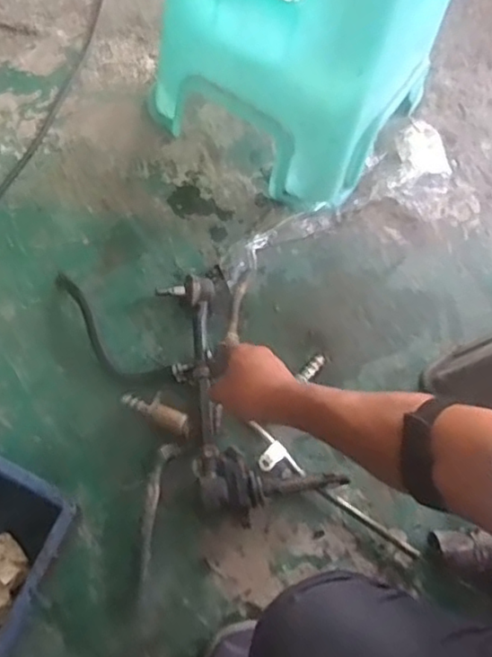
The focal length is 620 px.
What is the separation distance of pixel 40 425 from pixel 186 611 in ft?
0.90

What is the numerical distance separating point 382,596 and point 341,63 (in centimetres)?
56.9

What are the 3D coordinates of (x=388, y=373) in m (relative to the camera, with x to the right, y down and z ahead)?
(0.186, 0.052, 0.873)

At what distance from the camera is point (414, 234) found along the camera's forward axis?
96.4cm

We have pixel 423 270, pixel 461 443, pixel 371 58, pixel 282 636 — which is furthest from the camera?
pixel 423 270

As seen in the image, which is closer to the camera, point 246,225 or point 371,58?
point 371,58

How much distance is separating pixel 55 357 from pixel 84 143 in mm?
359

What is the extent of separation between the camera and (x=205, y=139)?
0.98 m

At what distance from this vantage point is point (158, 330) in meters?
0.86

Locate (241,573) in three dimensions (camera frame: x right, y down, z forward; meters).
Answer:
(-0.010, 0.270, 0.771)

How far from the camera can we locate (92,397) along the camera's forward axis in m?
0.81

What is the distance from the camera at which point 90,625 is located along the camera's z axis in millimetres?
739

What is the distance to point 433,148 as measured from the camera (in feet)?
3.20

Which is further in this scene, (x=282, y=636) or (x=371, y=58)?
(x=371, y=58)

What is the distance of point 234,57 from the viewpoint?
30.45 inches

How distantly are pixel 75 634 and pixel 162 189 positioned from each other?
59.2cm

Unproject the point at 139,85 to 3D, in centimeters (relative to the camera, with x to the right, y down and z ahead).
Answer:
(-18.4, -42.2, 100.3)

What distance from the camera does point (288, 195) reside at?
0.94 metres

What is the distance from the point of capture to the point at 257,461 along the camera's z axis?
80.5cm

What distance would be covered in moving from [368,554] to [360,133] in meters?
0.53

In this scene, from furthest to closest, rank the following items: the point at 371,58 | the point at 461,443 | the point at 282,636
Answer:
the point at 371,58 > the point at 461,443 > the point at 282,636

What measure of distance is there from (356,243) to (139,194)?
1.124 ft

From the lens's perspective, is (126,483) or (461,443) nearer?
(461,443)
